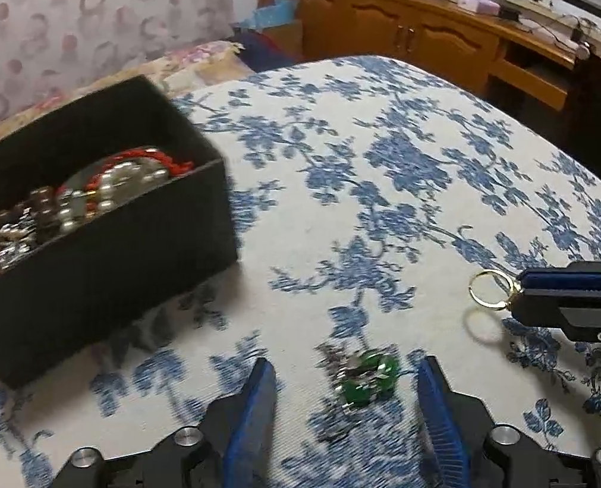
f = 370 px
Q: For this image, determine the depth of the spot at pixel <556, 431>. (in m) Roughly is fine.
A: 0.11 m.
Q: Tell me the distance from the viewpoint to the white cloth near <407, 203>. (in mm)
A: 201 mm.
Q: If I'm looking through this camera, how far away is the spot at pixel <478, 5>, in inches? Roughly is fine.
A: 41 in.
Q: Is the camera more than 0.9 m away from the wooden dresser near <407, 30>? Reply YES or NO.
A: YES.
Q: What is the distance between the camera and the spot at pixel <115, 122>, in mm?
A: 200 mm.
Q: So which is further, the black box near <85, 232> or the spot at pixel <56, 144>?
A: The spot at pixel <56, 144>.
